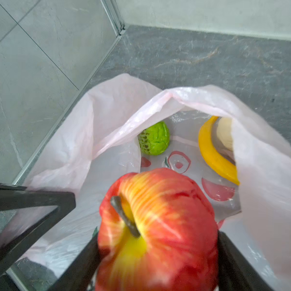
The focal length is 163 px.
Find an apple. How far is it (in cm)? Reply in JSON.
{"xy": [156, 214], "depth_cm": 6.9}
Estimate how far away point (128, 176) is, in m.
0.086
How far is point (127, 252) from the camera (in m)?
0.069
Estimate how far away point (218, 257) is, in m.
0.083
